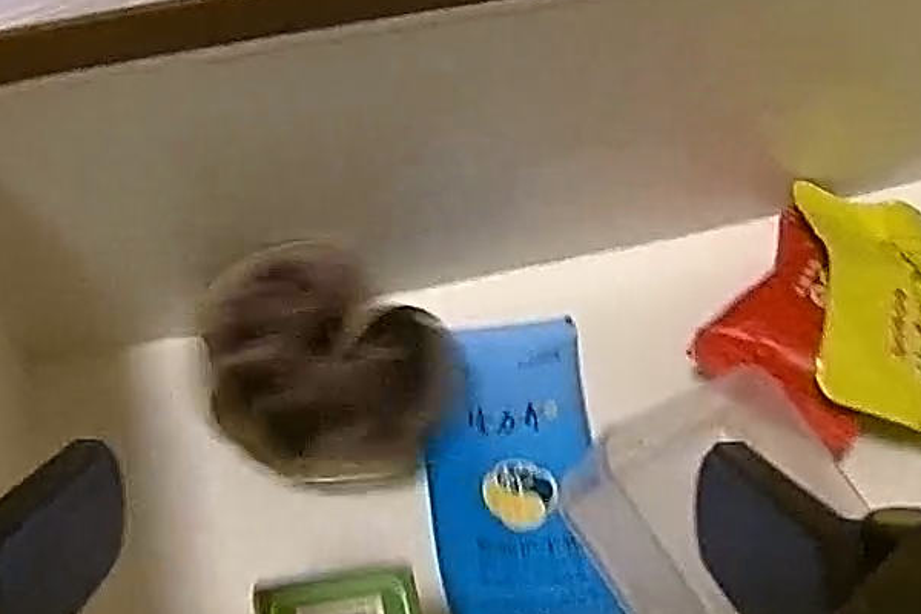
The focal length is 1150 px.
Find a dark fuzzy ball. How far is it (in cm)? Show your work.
Position in the image: (324, 366)
Opposite edges: (209, 290), (425, 449)
Apparent size = √((425 − 209)² + (449 − 290)²) = 268 px
Actual size ≈ 6.4 cm
Distance from the camera = focal length × actual size / apparent size = 1150 × 6.4 / 268 = 27.5 cm
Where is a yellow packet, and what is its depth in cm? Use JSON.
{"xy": [901, 336], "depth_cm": 27.0}
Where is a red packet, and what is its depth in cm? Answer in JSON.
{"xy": [755, 336], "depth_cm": 27.7}
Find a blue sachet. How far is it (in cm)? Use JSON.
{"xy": [527, 544], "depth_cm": 25.8}
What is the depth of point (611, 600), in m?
0.247
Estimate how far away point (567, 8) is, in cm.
23.7
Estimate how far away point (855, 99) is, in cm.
29.1
